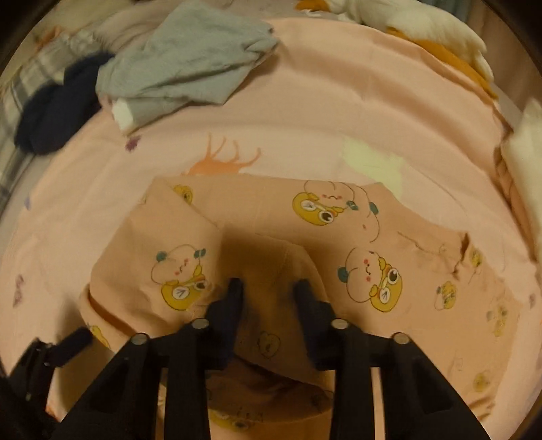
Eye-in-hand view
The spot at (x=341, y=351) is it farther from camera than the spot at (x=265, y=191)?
No
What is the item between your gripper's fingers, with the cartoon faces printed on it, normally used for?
Wearing as clothing
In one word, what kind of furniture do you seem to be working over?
Bed
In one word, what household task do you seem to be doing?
Folding
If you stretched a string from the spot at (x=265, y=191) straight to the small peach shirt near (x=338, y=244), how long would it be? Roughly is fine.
0.07 meters
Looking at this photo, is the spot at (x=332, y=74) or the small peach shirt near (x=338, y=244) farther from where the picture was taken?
The spot at (x=332, y=74)
